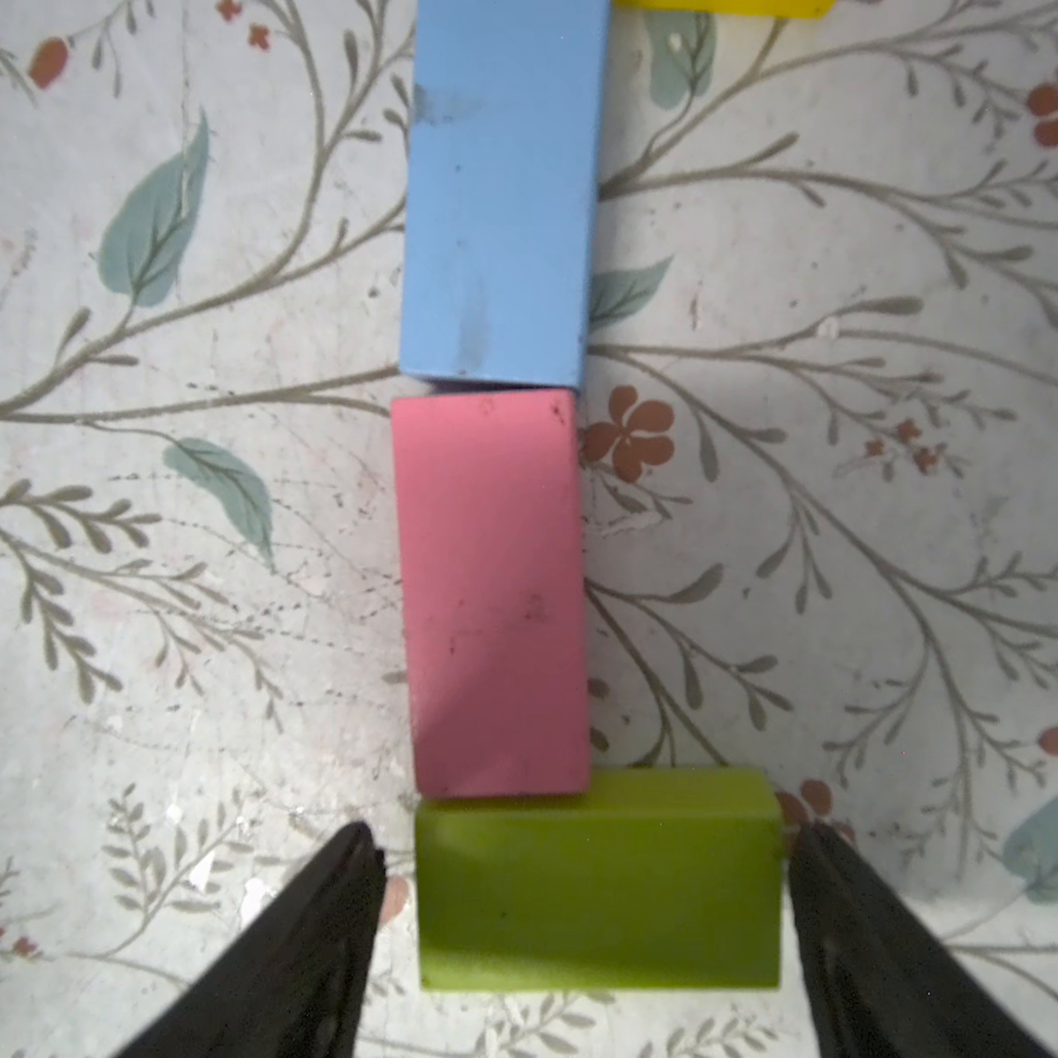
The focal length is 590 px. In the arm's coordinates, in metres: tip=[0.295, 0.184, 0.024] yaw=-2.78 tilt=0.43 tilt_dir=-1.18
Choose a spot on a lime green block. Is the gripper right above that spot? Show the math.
Lime green block: at (597, 881)
Spot straight below the gripper: (596, 850)
Gap right in the picture: about 0.000 m
Gap up in the picture: about -0.005 m
Picture right, in the arm's axes = (cos(yaw), sin(yaw)) = (cos(-2.78), sin(-2.78)) = (-0.935, -0.354)
Picture up, in the arm's axes = (-sin(yaw), cos(yaw)) = (0.354, -0.935)
Move = gap right * picture right + gap up * picture up = 0.000 * (-0.935, -0.354) + (-0.005) * (0.354, -0.935) = (-0.002, 0.005) m
Goal = tip + move = (0.295, 0.184) + (-0.002, 0.005) = (0.293, 0.189) m
Distance to move = sqrt((-0.002)^2 + 0.005^2) = 0.005 m
Lined up (within 0.02 m)? 0.005 < 0.02, so yes
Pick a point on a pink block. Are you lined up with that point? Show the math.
Pink block: at (493, 594)
Spot straight below the gripper: (596, 850)
Gap right in the picture: about -0.016 m
Gap up in the picture: about 0.039 m
Picture right, in the arm's axes = (cos(yaw), sin(yaw)) = (cos(-2.78), sin(-2.78)) = (-0.935, -0.354)
Picture up, in the arm's axes = (-sin(yaw), cos(yaw)) = (0.354, -0.935)
Move = gap right * picture right + gap up * picture up = -0.016 * (-0.935, -0.354) + 0.039 * (0.354, -0.935) = (0.029, -0.031) m
Goal = tip + move = (0.295, 0.184) + (0.029, -0.031) = (0.324, 0.153) m
Distance to move = sqrt(0.029^2 + (-0.031)^2) = 0.042 m
Lined up (within 0.02 m)? 0.042 >= 0.02, so no
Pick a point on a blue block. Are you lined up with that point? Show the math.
Blue block: at (498, 195)
Spot straight below the gripper: (596, 850)
Gap right in the picture: about -0.015 m
Gap up in the picture: about 0.096 m
Picture right, in the arm's axes = (cos(yaw), sin(yaw)) = (cos(-2.78), sin(-2.78)) = (-0.935, -0.354)
Picture up, in the arm's axes = (-sin(yaw), cos(yaw)) = (0.354, -0.935)
Move = gap right * picture right + gap up * picture up = -0.015 * (-0.935, -0.354) + 0.096 * (0.354, -0.935) = (0.048, -0.084) m
Goal = tip + move = (0.295, 0.184) + (0.048, -0.084) = (0.343, 0.100) m
Distance to move = sqrt(0.048^2 + (-0.084)^2) = 0.097 m
Lined up (within 0.02 m)? 0.097 >= 0.02, so no
